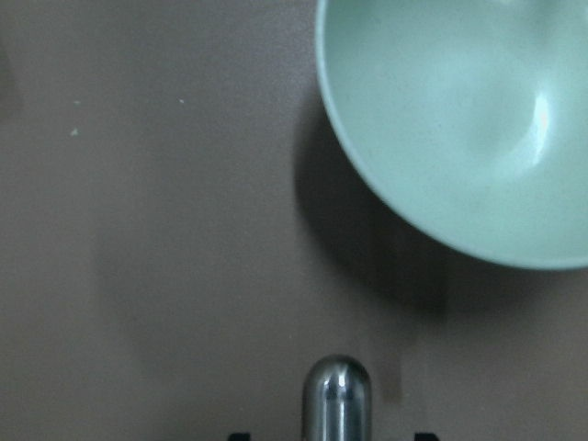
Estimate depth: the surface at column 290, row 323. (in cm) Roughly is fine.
Roughly 18 centimeters
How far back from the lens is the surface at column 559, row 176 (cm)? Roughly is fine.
Roughly 16 centimeters
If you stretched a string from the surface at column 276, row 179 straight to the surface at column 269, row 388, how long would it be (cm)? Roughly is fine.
Roughly 9 centimeters
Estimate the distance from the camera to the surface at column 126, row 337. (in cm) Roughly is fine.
Roughly 17 centimeters
